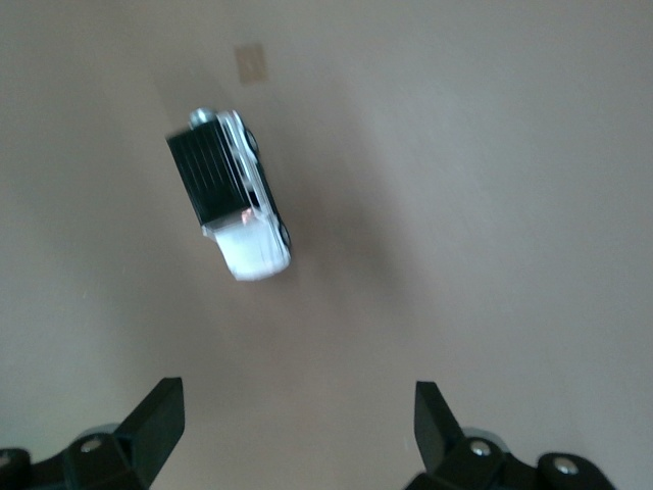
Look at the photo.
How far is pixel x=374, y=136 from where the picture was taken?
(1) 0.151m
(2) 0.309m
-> 2
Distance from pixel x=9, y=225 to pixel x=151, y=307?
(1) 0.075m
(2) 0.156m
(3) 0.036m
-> 2
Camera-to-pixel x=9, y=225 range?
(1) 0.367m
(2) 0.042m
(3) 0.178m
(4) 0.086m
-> 1
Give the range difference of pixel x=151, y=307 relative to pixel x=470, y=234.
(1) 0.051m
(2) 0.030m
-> 1
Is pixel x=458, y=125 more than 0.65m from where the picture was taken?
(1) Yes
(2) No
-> 2
